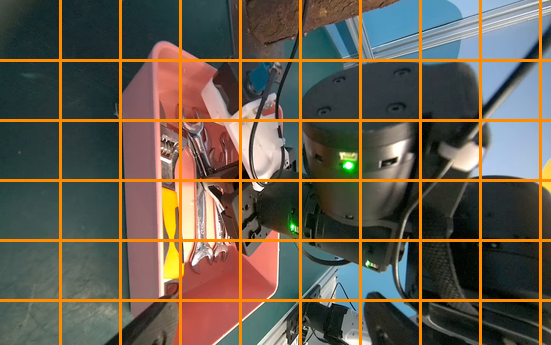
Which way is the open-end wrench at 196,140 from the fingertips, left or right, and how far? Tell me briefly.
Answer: Just about 9.0 centimeters left.
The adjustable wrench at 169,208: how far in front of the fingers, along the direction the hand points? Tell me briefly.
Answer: Still 10.4 centimeters.
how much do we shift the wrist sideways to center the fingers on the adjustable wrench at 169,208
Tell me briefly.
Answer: Should be 10.8 centimeters left.
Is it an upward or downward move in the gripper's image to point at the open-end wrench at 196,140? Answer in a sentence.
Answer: Camera frame says up.
